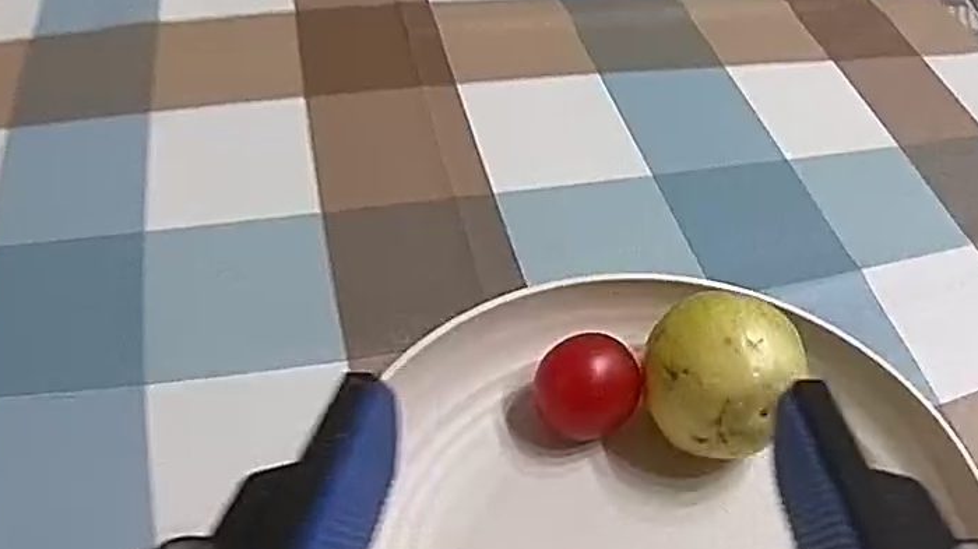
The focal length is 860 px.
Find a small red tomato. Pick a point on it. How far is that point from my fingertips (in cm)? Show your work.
Where the fingertips would meet: at (582, 394), depth ≈ 13.1 cm
Small red tomato: at (588, 387), depth ≈ 23.2 cm
Forward = object depth - fingertip depth = 23.2 - 13.1 = 10.1 cm
Right of the fingertips ≈ 0.2 cm
Down from the fingertips ≈ 2.5 cm
Distance = √(forward² + right² + down²) = √(10.1² + 0.2² + 2.5²) = 10.4 cm
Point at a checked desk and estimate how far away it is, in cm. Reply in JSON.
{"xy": [78, 192], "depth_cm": 28.2}
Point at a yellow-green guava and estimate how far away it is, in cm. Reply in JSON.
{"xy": [728, 376], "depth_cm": 22.0}
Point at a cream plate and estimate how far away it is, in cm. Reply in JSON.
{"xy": [903, 415], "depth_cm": 25.1}
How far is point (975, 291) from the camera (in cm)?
32.9
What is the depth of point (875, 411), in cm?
25.7
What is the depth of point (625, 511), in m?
0.233
